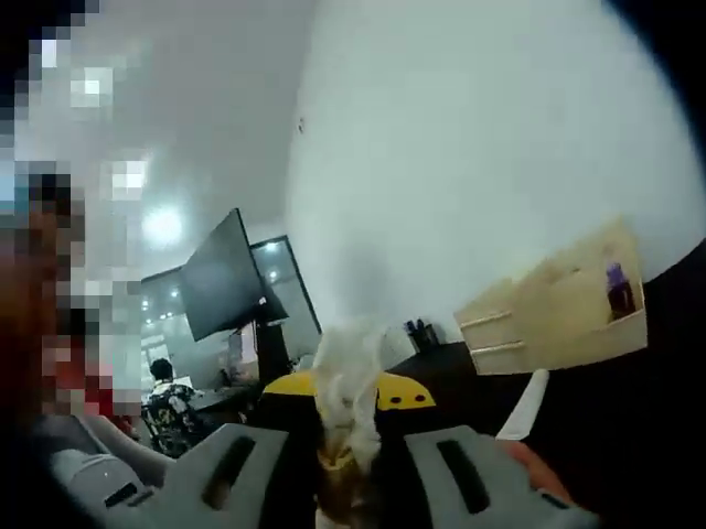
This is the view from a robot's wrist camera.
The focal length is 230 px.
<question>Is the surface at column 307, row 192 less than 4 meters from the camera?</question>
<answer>Yes.</answer>
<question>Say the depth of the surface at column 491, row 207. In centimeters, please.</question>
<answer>48.1 centimeters.</answer>
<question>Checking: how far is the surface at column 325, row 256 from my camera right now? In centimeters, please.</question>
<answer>172.5 centimeters.</answer>
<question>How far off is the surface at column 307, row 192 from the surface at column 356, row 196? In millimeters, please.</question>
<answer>770 millimeters.</answer>
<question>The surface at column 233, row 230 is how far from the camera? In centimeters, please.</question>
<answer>74.5 centimeters.</answer>
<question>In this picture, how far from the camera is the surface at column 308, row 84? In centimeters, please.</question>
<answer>114.4 centimeters.</answer>
